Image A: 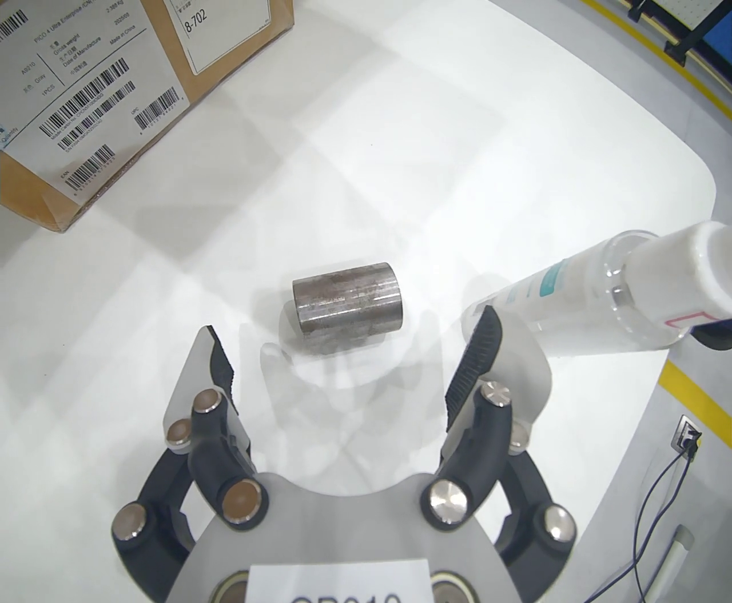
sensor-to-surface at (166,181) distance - 17 centimetres
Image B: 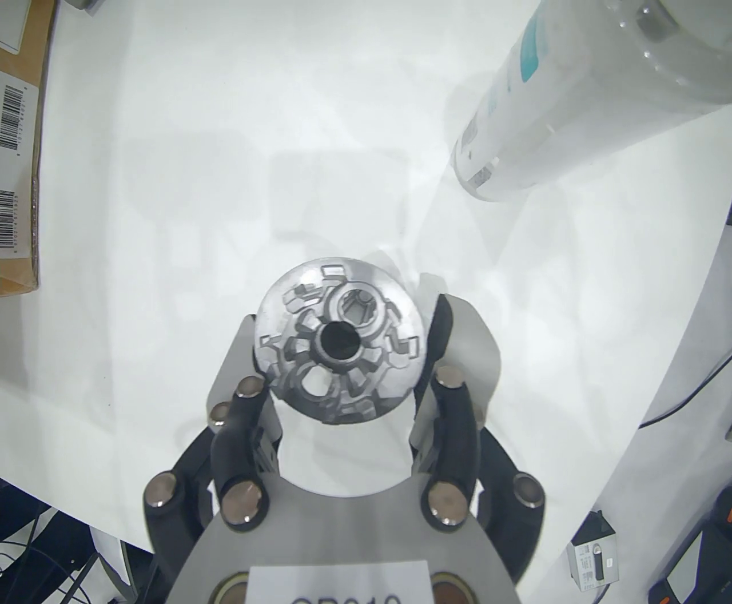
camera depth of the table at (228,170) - 13 centimetres
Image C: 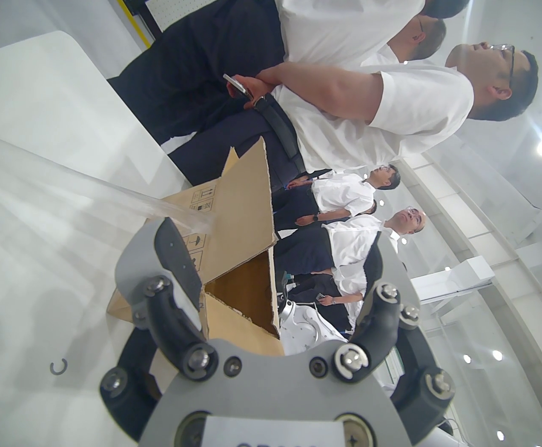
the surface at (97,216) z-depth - 31 centimetres
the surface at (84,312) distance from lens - 26 centimetres
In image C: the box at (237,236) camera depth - 26 centimetres
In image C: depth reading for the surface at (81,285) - 26 centimetres
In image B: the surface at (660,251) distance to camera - 12 centimetres
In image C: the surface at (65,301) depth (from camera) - 24 centimetres
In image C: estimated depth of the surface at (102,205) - 32 centimetres
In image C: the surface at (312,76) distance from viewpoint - 53 centimetres
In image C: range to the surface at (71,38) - 33 centimetres
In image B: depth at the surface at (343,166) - 13 centimetres
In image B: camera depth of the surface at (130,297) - 15 centimetres
